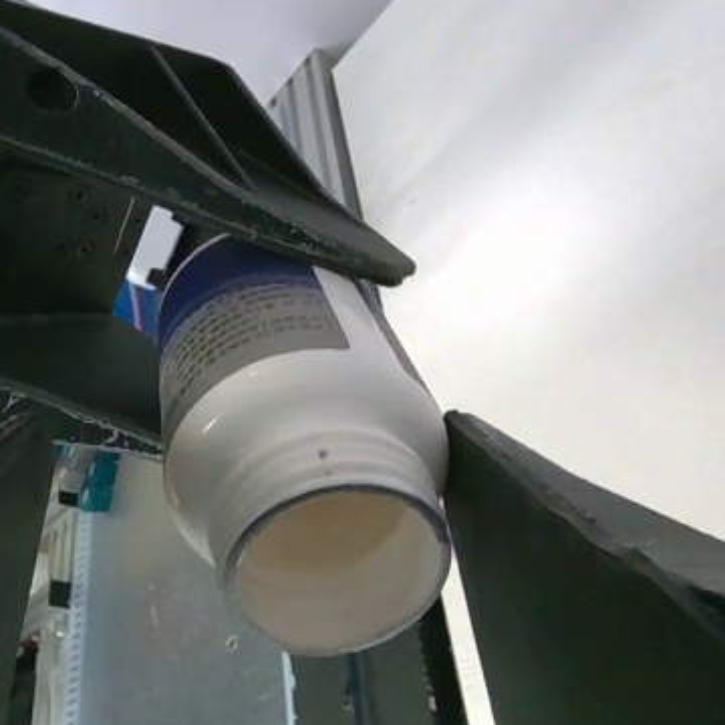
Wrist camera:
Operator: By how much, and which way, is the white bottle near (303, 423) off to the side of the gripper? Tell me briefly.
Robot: 0.9 centimetres right.
